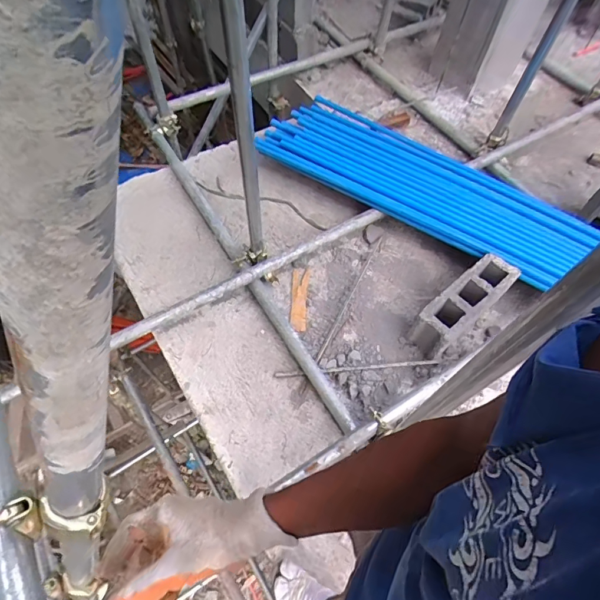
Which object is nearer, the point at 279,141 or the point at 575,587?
the point at 575,587

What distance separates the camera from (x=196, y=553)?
36.1cm

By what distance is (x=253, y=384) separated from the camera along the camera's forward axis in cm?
135.1

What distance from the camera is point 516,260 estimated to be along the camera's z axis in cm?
142.8

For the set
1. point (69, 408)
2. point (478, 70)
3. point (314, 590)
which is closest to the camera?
point (69, 408)

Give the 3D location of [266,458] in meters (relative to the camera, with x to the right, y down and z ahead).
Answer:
(-0.102, 0.480, 1.251)

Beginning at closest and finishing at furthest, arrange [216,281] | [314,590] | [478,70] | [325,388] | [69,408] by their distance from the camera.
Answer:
[69,408]
[314,590]
[325,388]
[216,281]
[478,70]

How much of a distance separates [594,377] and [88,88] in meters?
0.241

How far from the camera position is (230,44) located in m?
0.840

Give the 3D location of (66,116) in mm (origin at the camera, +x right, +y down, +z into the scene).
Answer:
(-64, -50, 113)

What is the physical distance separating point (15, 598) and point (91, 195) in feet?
1.295

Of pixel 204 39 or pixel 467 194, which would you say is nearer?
pixel 467 194

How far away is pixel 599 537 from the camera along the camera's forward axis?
0.554 ft

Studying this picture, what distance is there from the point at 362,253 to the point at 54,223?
1.511 m

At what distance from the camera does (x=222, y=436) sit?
4.155 ft

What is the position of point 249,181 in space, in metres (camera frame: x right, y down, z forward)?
(-0.148, -0.349, 1.218)

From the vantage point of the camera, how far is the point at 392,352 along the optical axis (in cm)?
141.8

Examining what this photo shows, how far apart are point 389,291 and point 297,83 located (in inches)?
44.25

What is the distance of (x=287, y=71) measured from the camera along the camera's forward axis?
6.273ft

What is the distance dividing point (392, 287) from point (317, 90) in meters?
1.115

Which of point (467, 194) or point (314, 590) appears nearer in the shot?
point (314, 590)

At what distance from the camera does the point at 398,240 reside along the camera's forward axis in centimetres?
161.0

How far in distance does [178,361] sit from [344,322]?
584 millimetres
